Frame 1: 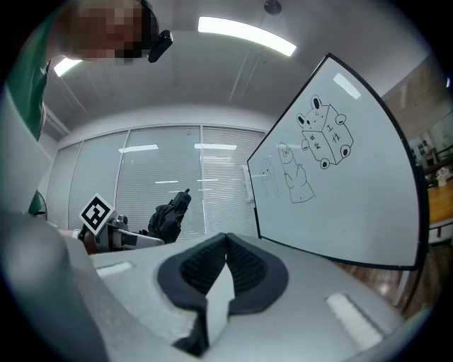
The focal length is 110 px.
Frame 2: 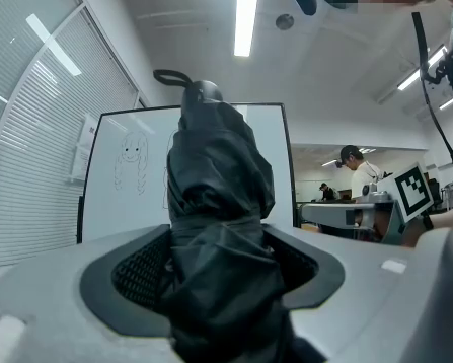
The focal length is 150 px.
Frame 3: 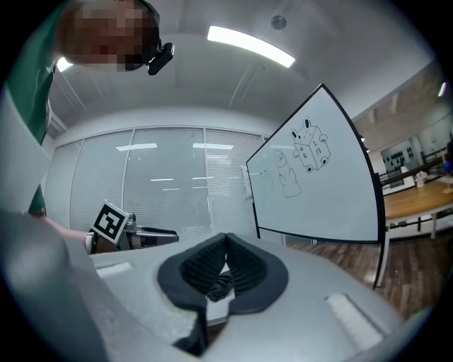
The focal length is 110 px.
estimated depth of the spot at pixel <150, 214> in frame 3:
42.2 inches.
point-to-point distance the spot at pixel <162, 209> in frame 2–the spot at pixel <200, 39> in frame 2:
100.6 inches.
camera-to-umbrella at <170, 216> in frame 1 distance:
8.1 inches.
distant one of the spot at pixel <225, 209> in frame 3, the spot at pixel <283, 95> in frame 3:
The spot at pixel <283, 95> in frame 3.
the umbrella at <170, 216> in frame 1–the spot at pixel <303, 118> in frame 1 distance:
29.3 inches.
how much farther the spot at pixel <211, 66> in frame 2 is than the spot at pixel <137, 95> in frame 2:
34.0 inches.
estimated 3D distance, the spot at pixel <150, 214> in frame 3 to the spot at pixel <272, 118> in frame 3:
120.5 inches.
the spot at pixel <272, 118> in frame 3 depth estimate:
90.8 inches.
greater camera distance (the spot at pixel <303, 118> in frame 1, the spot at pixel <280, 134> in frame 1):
The spot at pixel <280, 134> in frame 1.
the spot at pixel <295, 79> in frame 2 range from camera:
102.1 inches.
